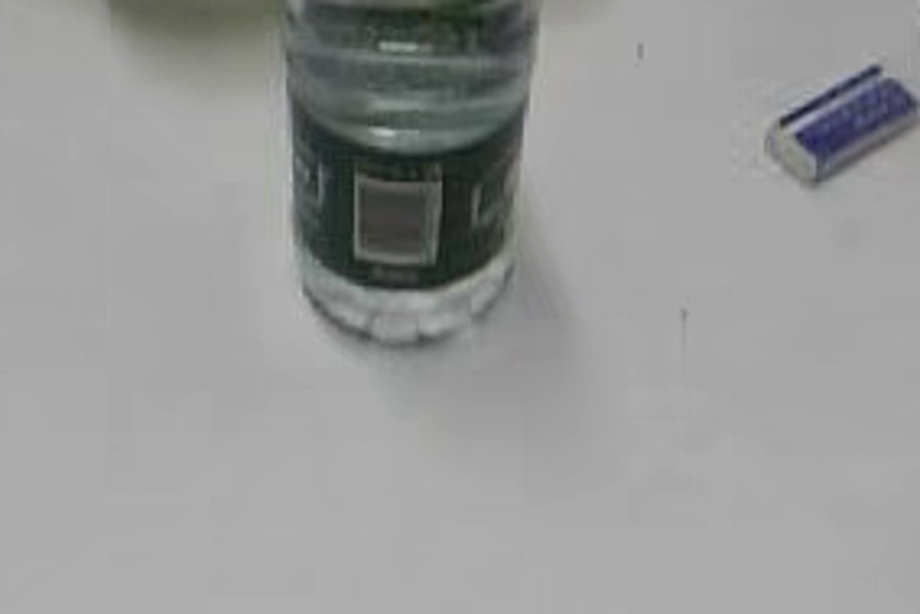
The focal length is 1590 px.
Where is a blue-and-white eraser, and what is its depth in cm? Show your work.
Location: (866, 108)
Opposite edges: (779, 162), (901, 87)
Span in pixels = sqrt((901 - 779)^2 + (162 - 87)^2) = 143 px
Real span: about 4.5 cm
Distance = focal length * real span / span in pixels = 1590 * 4.5 / 143 = 50.0 cm
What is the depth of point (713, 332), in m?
0.436
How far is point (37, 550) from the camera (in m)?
0.382
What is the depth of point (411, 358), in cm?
42.3
